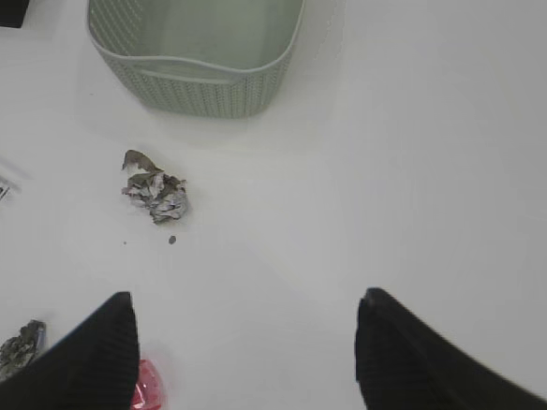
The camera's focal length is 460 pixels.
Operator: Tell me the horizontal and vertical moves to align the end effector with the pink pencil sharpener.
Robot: Left: 6.7 cm; down: 17.7 cm.
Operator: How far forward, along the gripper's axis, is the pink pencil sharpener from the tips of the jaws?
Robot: 14.0 cm.
